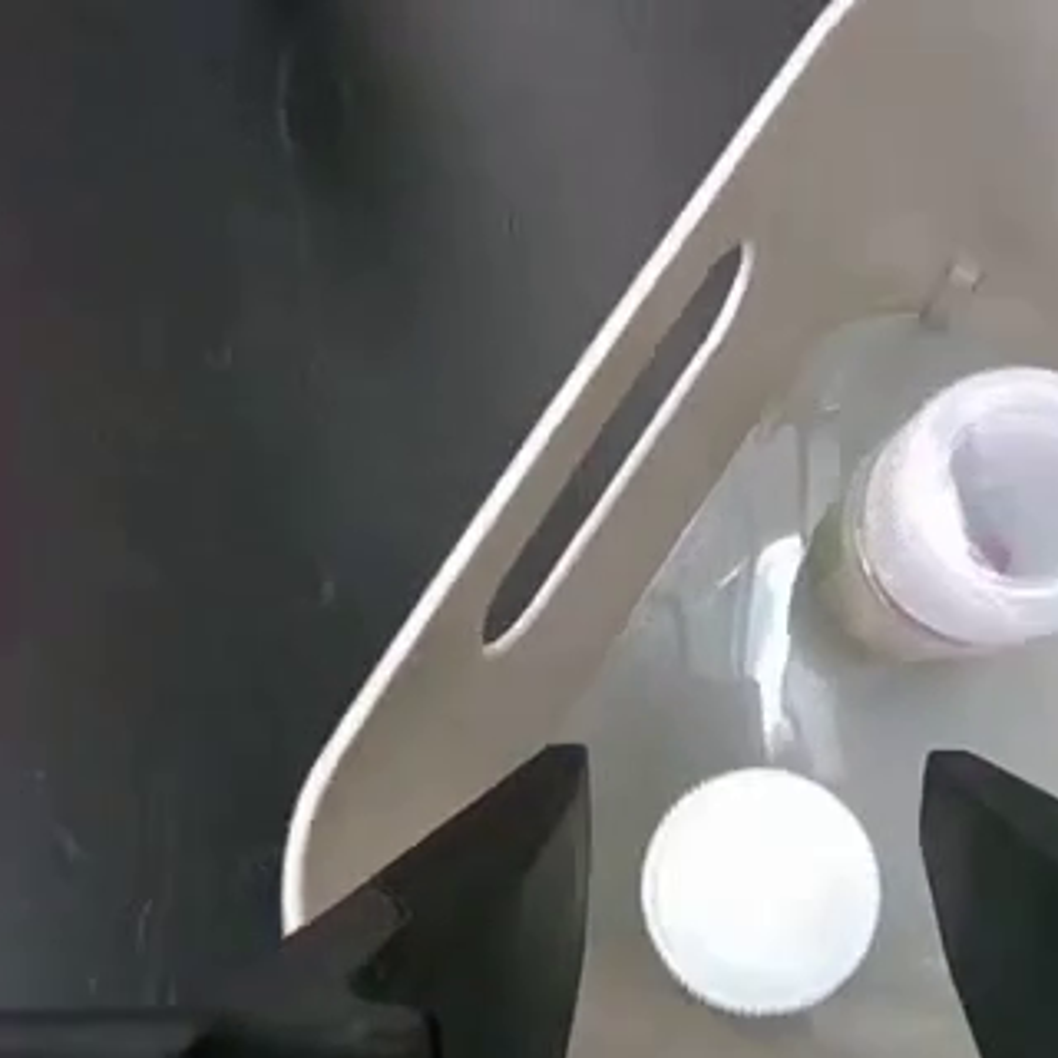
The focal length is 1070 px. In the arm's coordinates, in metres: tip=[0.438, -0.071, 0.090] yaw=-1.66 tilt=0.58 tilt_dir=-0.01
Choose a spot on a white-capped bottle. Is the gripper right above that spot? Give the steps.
White-capped bottle: pixel (762, 891)
Going straight down, the gripper lands at: (759, 798)
Error right in the picture: about 0.000 m
Error up in the picture: about -0.010 m
Picture right, in the arm's axes = (cos(yaw), sin(yaw)) = (cos(-1.66), sin(-1.66)) = (-0.089, -0.996)
Picture up, in the arm's axes = (-sin(yaw), cos(yaw)) = (0.996, -0.089)
Move = error right * picture right + error up * picture up = 0.000 * (-0.089, -0.996) + (-0.010) * (0.996, -0.089) = (-0.010, 0.001) m
Goal = tip + move = (0.438, -0.071) + (-0.010, 0.001) = (0.428, -0.070) m
Length of the move = sqrt((-0.010)^2 + 0.001^2) = 0.010 m
Lined up (within 0.02 m)? 0.010 < 0.02, so yes
